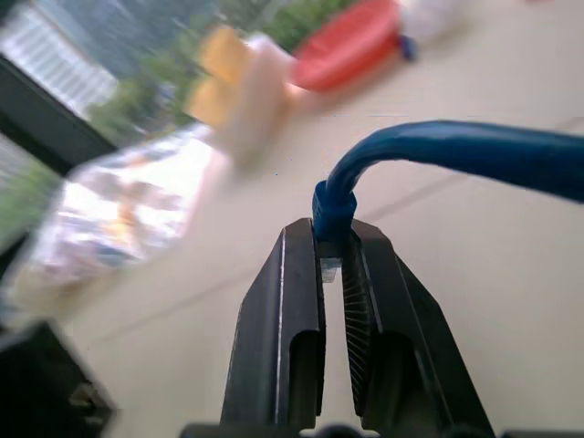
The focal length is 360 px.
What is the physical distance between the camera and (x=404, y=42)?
1.138ft

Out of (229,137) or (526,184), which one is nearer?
(526,184)

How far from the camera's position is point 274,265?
73 mm

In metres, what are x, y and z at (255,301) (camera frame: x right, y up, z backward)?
(-0.006, -0.015, -0.067)

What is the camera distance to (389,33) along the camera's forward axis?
13.90 inches

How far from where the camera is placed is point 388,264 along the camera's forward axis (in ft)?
0.236

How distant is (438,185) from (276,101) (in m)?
0.276

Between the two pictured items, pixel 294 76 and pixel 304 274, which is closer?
pixel 304 274

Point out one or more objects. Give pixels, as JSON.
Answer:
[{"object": "blue Ethernet cable", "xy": [456, 154]}]

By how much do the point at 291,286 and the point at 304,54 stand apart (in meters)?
0.447

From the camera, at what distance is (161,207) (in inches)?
18.25

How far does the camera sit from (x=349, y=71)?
0.376m

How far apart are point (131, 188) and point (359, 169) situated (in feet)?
1.604

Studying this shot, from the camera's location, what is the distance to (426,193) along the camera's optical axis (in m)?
0.225

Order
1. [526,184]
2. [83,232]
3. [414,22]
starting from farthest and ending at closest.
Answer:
[83,232] → [414,22] → [526,184]

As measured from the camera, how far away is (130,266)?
0.428 m

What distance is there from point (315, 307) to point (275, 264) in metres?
0.014

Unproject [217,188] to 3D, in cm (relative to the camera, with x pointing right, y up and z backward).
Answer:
(-8.1, 3.5, -41.9)
